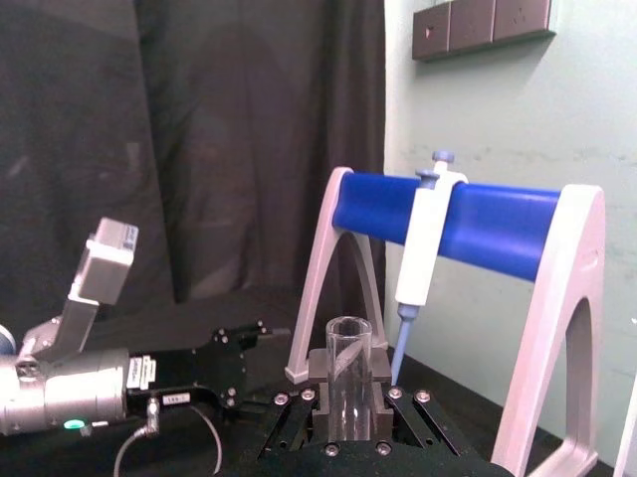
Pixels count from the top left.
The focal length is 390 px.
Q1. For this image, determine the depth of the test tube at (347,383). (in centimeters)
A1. 14.2

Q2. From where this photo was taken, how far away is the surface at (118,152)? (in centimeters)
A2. 64.4

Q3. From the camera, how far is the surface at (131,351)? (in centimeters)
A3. 59.2

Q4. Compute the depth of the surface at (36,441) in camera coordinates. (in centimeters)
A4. 41.0

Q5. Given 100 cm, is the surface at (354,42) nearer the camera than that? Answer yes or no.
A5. Yes.

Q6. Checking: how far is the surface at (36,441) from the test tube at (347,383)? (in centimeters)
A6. 43.9

